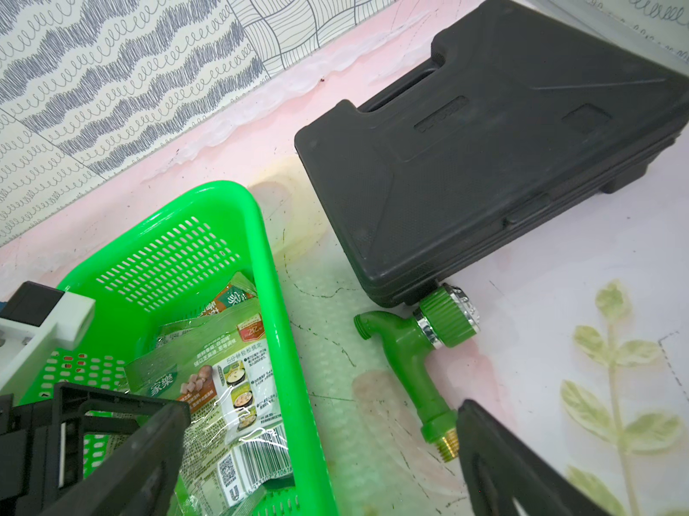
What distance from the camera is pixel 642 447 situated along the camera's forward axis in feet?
0.599

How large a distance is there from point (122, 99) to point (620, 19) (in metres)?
0.709

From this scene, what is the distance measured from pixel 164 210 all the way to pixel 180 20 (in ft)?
1.102

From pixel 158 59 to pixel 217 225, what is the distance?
361mm

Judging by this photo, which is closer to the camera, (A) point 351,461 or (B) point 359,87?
(A) point 351,461

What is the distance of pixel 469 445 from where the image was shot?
92 millimetres

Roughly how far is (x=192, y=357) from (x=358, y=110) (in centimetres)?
26.6

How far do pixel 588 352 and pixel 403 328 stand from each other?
11.6cm

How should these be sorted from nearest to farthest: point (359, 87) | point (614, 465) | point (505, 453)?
point (505, 453), point (614, 465), point (359, 87)

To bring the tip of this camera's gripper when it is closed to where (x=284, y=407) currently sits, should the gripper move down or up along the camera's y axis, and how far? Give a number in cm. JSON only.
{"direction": "down", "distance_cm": 2.5}

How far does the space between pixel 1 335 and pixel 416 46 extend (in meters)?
0.498

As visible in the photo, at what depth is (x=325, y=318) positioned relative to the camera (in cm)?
27.0

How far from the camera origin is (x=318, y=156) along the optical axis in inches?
10.48

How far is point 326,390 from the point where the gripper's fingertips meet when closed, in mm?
158

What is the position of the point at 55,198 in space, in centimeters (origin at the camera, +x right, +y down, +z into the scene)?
(-64.0, -12.2, 57.2)

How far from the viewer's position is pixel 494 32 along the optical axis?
25.9 cm

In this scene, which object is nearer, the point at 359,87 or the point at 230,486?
the point at 230,486

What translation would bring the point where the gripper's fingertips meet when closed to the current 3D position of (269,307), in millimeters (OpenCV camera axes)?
(-38, -20, 81)

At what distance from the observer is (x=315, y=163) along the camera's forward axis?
264mm

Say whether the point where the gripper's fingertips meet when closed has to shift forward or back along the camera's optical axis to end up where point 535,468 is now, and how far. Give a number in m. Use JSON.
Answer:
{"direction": "back", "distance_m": 0.024}

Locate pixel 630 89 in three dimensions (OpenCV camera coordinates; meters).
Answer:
(0.179, -0.100, 0.200)

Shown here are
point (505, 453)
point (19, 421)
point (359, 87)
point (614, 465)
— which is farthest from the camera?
point (359, 87)

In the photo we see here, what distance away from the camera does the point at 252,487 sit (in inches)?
7.86

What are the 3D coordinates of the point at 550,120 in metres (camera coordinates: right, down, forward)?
(0.137, -0.087, 0.209)

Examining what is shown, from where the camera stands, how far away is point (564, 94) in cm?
21.2

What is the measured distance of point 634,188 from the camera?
0.779ft
